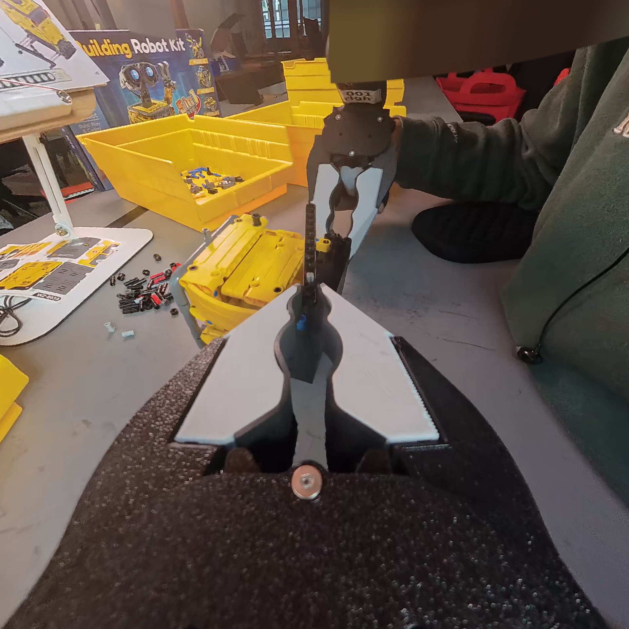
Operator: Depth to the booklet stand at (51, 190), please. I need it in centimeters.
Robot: 33.6 cm
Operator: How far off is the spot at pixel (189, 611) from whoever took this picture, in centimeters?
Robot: 3.8 cm
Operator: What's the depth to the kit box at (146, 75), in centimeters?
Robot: 50.3 cm
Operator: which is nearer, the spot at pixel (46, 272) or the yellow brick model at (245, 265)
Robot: The yellow brick model at (245, 265)
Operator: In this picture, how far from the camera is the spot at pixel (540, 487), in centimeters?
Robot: 16.1 cm
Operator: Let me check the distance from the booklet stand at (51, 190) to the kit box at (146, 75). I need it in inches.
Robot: 13.5 in
